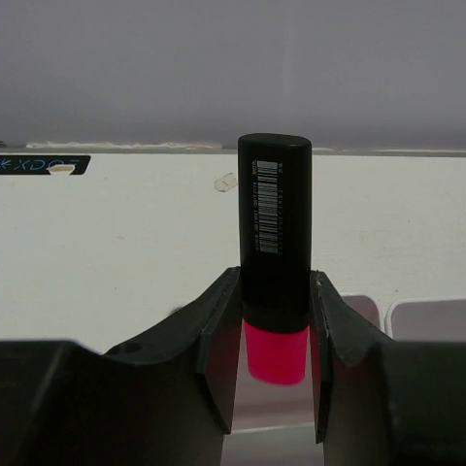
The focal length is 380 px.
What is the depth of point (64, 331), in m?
0.293
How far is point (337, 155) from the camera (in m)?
0.466
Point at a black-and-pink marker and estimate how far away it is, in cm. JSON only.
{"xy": [273, 160], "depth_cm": 11.6}
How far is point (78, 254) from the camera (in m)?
0.343
